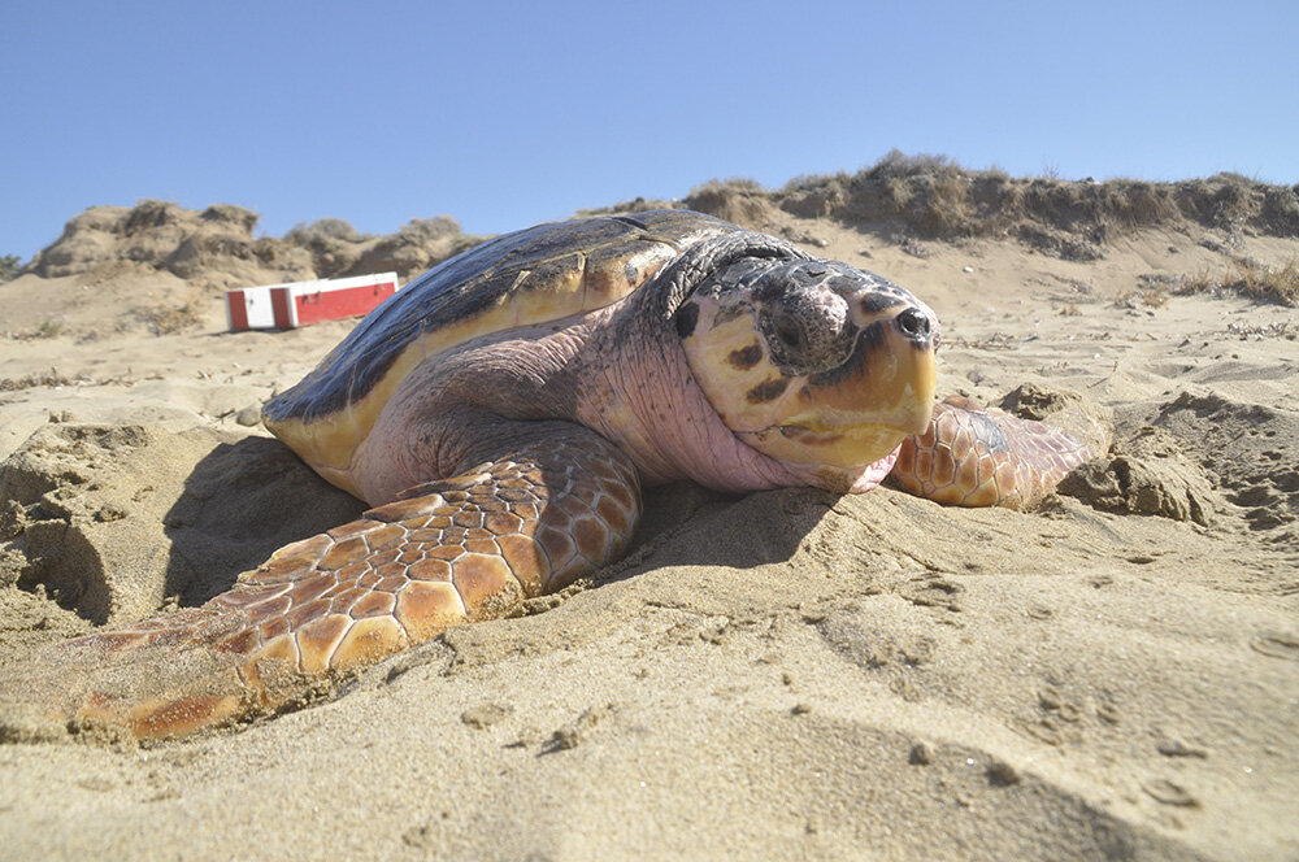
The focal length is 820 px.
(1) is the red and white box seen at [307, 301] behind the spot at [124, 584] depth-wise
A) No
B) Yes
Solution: B) Yes
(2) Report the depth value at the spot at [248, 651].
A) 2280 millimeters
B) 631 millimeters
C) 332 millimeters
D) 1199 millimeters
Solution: B) 631 millimeters
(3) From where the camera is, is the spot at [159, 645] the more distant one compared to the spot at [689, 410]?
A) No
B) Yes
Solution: A) No
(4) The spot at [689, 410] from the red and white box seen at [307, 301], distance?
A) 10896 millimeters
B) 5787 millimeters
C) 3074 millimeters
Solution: C) 3074 millimeters
